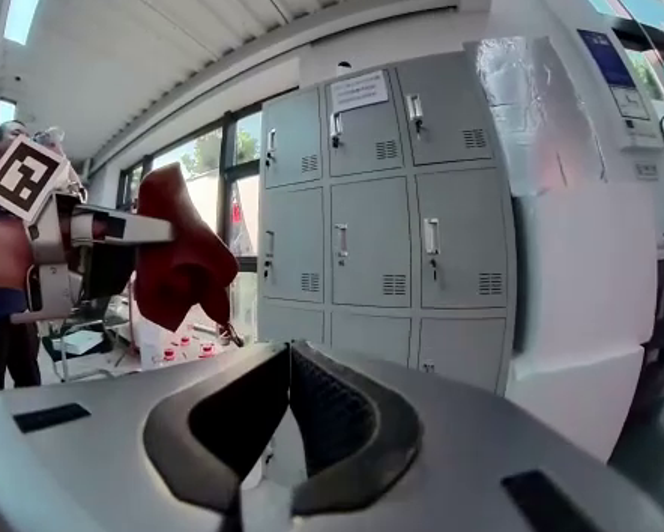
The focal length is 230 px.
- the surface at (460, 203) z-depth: 64.9 centimeters
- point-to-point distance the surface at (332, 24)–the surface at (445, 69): 109.2 centimeters
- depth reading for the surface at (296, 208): 82.1 centimeters
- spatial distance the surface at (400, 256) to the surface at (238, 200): 164.8 centimeters
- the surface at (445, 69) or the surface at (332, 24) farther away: the surface at (332, 24)
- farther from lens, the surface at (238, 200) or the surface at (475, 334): the surface at (238, 200)
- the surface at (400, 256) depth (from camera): 71.7 centimeters
